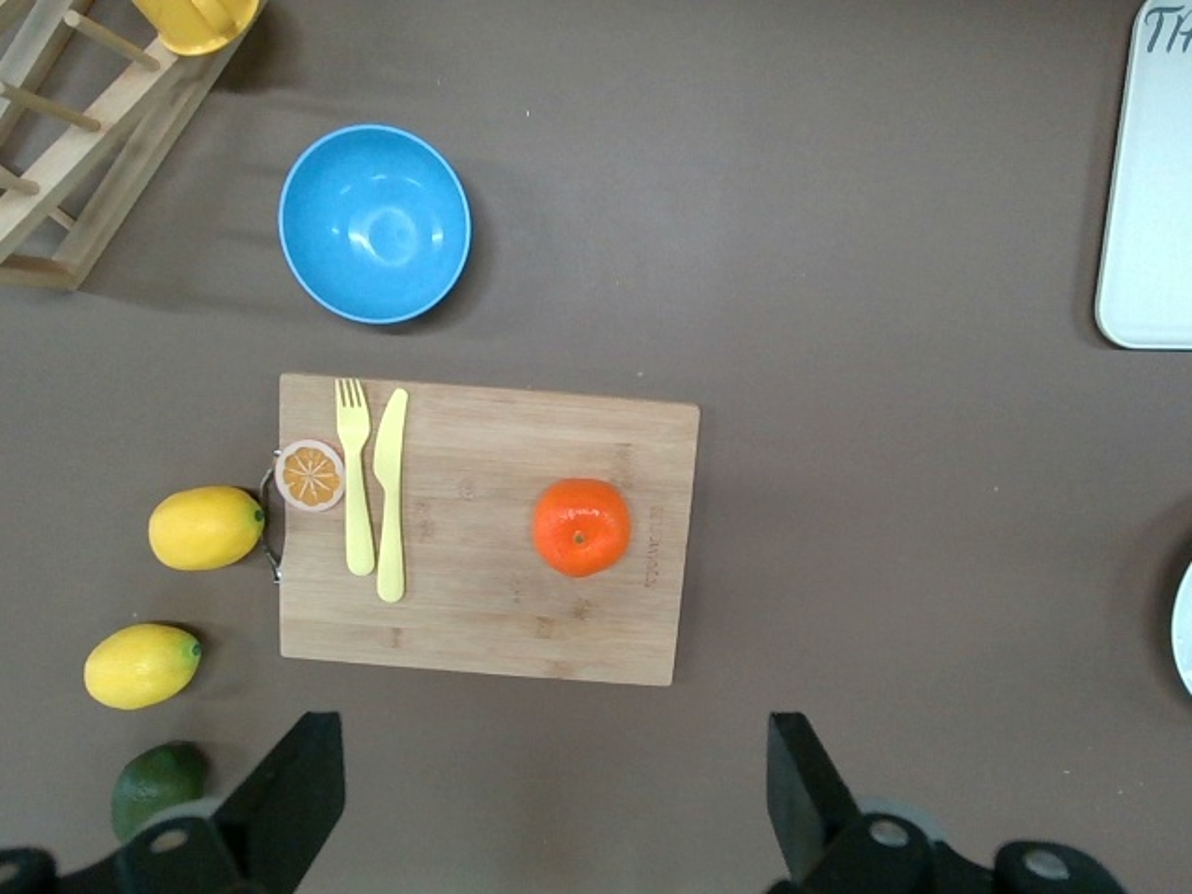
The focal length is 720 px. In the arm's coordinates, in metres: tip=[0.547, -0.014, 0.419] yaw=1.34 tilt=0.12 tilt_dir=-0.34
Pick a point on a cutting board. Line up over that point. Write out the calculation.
Cutting board: pixel (487, 606)
Where the gripper would land: (595, 428)
Offset right in the image ≈ -0.091 m
Offset up in the image ≈ -0.145 m
Image right, in the arm's axes = (cos(yaw), sin(yaw)) = (cos(1.34), sin(1.34)) = (0.229, 0.973)
Image up, in the arm's axes = (-sin(yaw), cos(yaw)) = (-0.973, 0.229)
Move = offset right × image right + offset up × image up = -0.091 × (0.229, 0.973) + (-0.145) × (-0.973, 0.229) = (0.120, -0.122) m
Target = tip + move = (0.547, -0.014) + (0.120, -0.122) = (0.667, -0.136) m
Distance to move = √(0.120² + (-0.122)²) = 0.171 m
Lined up before the move (within 0.02 m)? 0.171 ≥ 0.02, so no
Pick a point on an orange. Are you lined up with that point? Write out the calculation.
Orange: pixel (582, 513)
Where the gripper would land: (595, 428)
Offset right in the image ≈ -0.009 m
Offset up in the image ≈ -0.052 m
Image right, in the arm's axes = (cos(yaw), sin(yaw)) = (cos(1.34), sin(1.34)) = (0.229, 0.973)
Image up, in the arm's axes = (-sin(yaw), cos(yaw)) = (-0.973, 0.229)
Move = offset right × image right + offset up × image up = -0.009 × (0.229, 0.973) + (-0.052) × (-0.973, 0.229) = (0.049, -0.021) m
Target = tip + move = (0.547, -0.014) + (0.049, -0.021) = (0.596, -0.035) m
Distance to move = √(0.049² + (-0.021)²) = 0.053 m
Lined up (within 0.02 m)? 0.053 ≥ 0.02, so no
